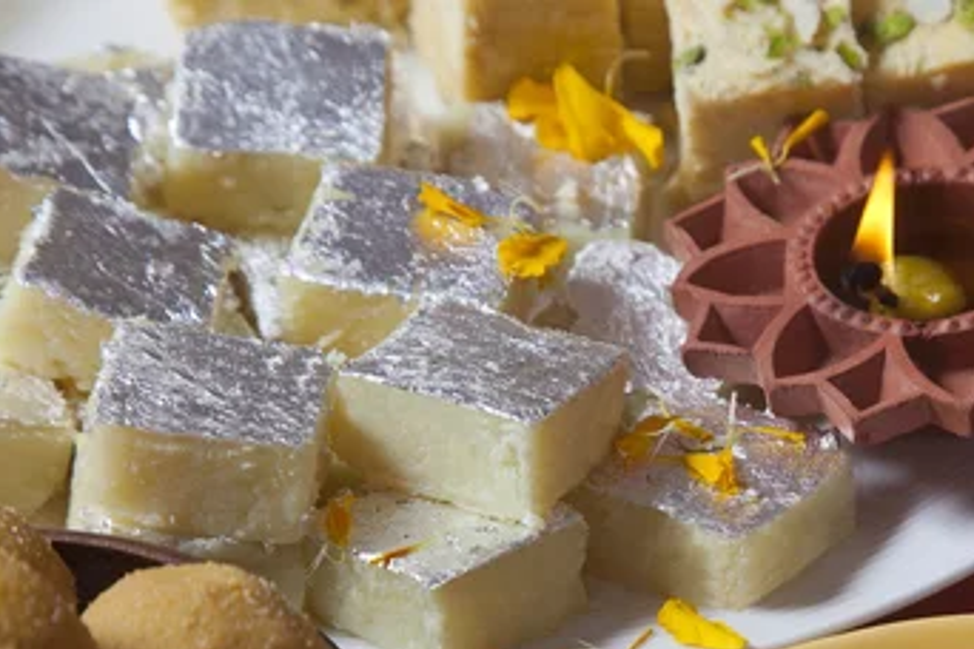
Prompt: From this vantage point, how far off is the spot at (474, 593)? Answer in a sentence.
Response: From the lens, the spot at (474, 593) is about 18.7 in away.

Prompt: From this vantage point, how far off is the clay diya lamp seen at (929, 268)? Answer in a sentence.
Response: From the lens, the clay diya lamp seen at (929, 268) is about 20.8 in away.

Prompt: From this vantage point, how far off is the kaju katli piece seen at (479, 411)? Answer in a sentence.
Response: From the lens, the kaju katli piece seen at (479, 411) is about 19.1 in away.

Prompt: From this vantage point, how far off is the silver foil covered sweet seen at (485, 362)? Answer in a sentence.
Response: From the lens, the silver foil covered sweet seen at (485, 362) is about 19.5 in away.

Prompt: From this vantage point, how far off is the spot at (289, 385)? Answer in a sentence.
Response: From the lens, the spot at (289, 385) is about 19.3 in away.

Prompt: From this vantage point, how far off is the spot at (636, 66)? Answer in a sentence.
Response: From the lens, the spot at (636, 66) is about 23.5 in away.

